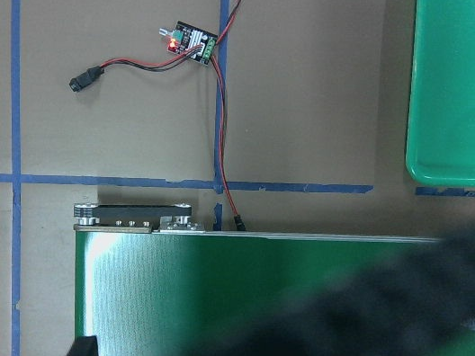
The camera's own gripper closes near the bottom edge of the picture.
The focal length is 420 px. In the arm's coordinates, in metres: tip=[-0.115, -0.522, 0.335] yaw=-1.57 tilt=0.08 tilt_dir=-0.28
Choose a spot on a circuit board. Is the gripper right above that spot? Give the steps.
Circuit board: pixel (185, 35)
Going straight down, the gripper lands at: (198, 239)
Gap right in the picture ≈ -0.009 m
Gap up in the picture ≈ 0.227 m
Picture right, in the arm's axes = (cos(yaw), sin(yaw)) = (cos(-1.57), sin(-1.57)) = (0.001, -1.000)
Picture up, in the arm's axes = (-sin(yaw), cos(yaw)) = (1.000, 0.001)
Move = gap right × picture right + gap up × picture up = -0.009 × (0.001, -1.000) + 0.227 × (1.000, 0.001) = (0.227, 0.009) m
New position = tip + move = (-0.115, -0.522) + (0.227, 0.009) = (0.112, -0.513) m
Distance to move = √(0.227² + 0.009²) = 0.227 m
Lined up (within 0.02 m)? 0.227 ≥ 0.02, so no
